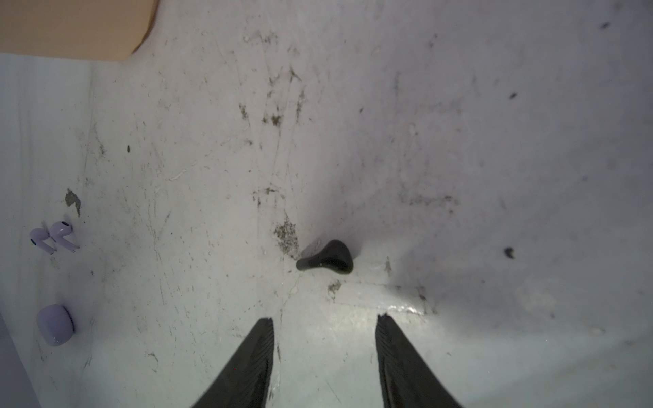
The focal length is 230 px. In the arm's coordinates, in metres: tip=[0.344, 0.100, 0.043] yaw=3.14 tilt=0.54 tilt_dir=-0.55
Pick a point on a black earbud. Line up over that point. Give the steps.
Black earbud: at (327, 257)
Going straight down, the gripper lands at: (344, 291)
Offset right in the image: about -0.008 m
Offset up in the image: about 0.018 m
Image right, in the arm's axes = (cos(yaw), sin(yaw)) = (cos(3.14), sin(3.14)) = (-1.000, 0.002)
Image up, in the arm's axes = (-sin(yaw), cos(yaw)) = (-0.002, -1.000)
Move = offset right * image right + offset up * image up = -0.008 * (-1.000, 0.002) + 0.018 * (-0.002, -1.000) = (0.008, -0.018) m
New position = tip + move = (0.344, 0.100) + (0.008, -0.018) = (0.352, 0.082) m
Length of the move = sqrt(0.008^2 + (-0.018)^2) = 0.01970 m
Lined up before the move (within 0.02 m)? 0.01970 < 0.02, so yes
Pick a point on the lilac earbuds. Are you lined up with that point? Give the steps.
Lilac earbuds: at (61, 229)
Going straight down, the gripper lands at: (344, 291)
Offset right in the image: about -0.306 m
Offset up in the image: about -0.008 m (measured in the arm's xy plane; from this camera angle, the point appears above the landing spot)
Image right, in the arm's axes = (cos(yaw), sin(yaw)) = (cos(3.14), sin(3.14)) = (-1.000, 0.002)
Image up, in the arm's axes = (-sin(yaw), cos(yaw)) = (-0.002, -1.000)
Move = offset right * image right + offset up * image up = -0.306 * (-1.000, 0.002) + (-0.008) * (-0.002, -1.000) = (0.306, 0.007) m
New position = tip + move = (0.344, 0.100) + (0.306, 0.007) = (0.650, 0.107) m
Length of the move = sqrt(0.306^2 + 0.007^2) = 0.306 m
Lined up (within 0.02 m)? 0.306 >= 0.02, so no
